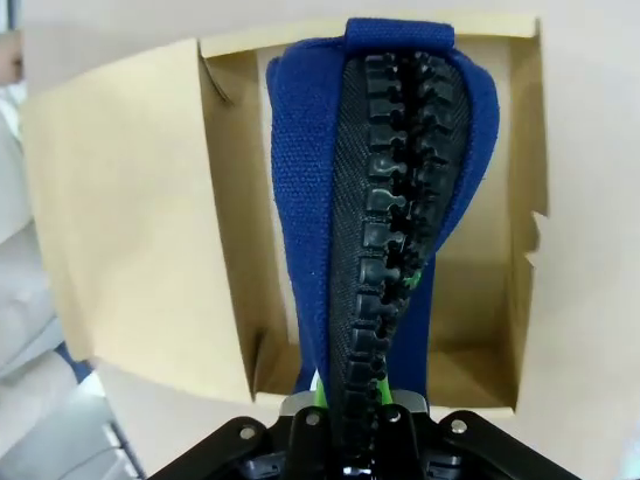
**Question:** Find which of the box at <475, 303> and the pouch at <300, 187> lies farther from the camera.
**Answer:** The box

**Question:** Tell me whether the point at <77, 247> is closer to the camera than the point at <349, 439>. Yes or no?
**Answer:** No

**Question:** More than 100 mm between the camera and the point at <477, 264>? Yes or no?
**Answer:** Yes

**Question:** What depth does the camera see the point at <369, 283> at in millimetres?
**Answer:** Approximately 87 mm

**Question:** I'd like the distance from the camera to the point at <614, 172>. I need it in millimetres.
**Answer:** Approximately 261 mm

